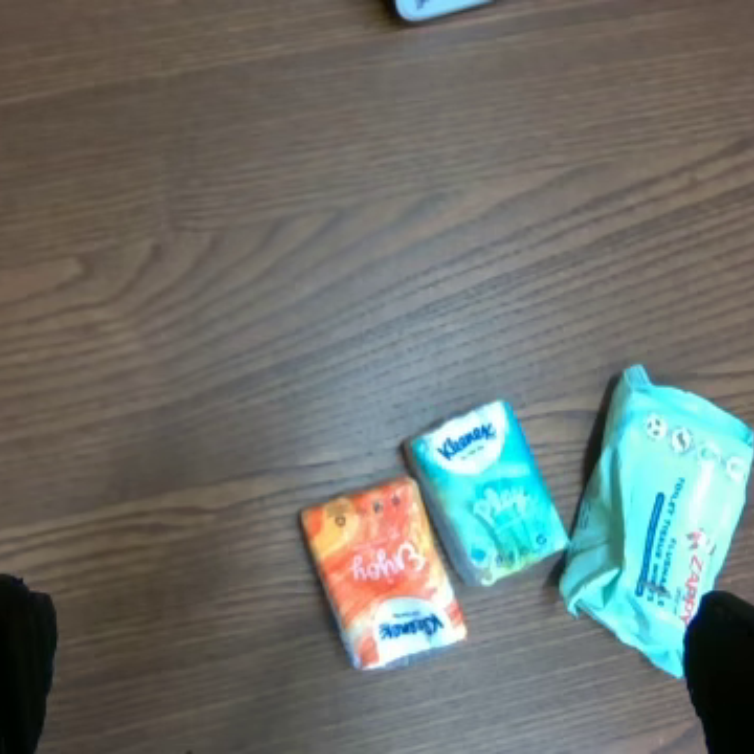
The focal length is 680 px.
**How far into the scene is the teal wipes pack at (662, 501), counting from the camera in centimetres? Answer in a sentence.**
The estimated depth of the teal wipes pack at (662, 501) from the camera is 31.4 centimeters.

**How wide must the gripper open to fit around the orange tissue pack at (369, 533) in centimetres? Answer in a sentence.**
The width of the orange tissue pack at (369, 533) is 5.1 centimeters.

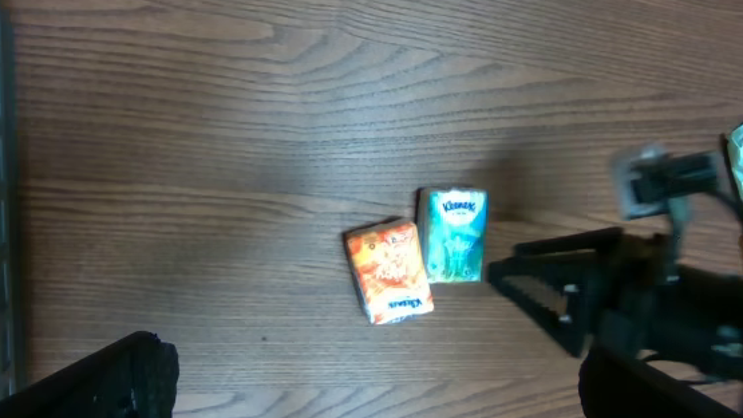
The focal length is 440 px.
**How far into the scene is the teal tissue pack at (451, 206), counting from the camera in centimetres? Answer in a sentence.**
The estimated depth of the teal tissue pack at (451, 206) from the camera is 33.5 centimeters.

